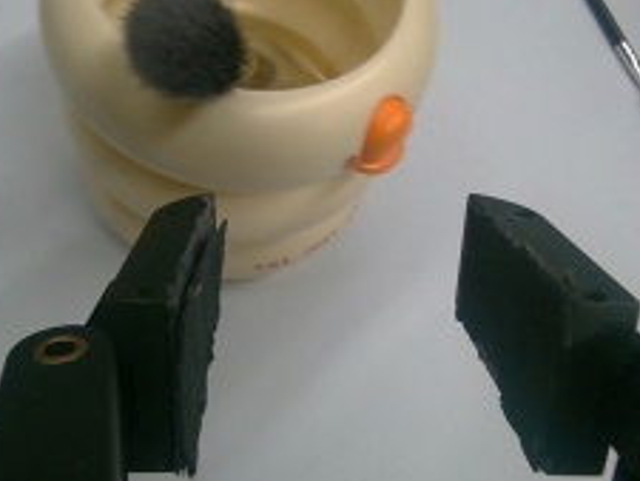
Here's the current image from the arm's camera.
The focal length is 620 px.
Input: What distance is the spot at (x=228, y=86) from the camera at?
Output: 110mm
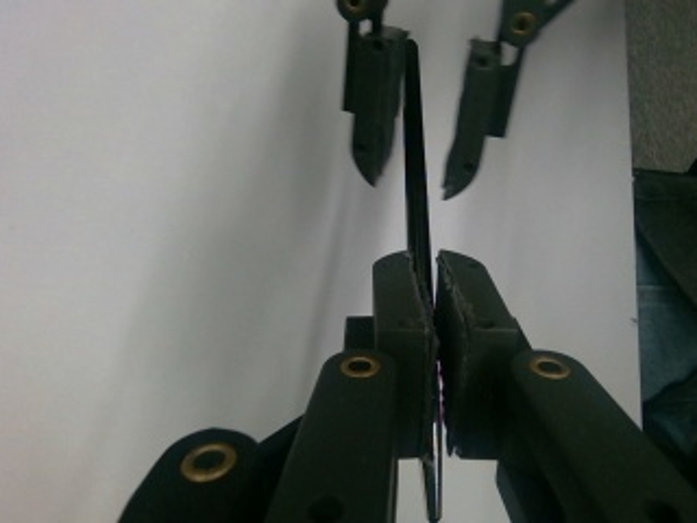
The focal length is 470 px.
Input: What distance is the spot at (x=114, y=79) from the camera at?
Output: 267mm
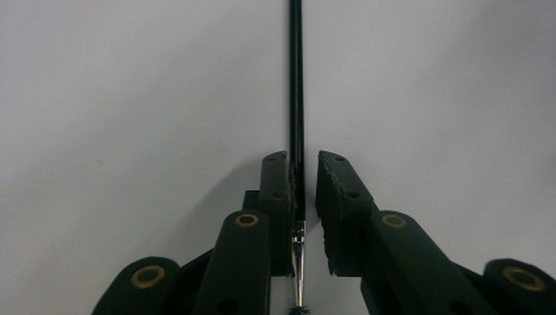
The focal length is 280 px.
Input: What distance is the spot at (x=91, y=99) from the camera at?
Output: 115mm
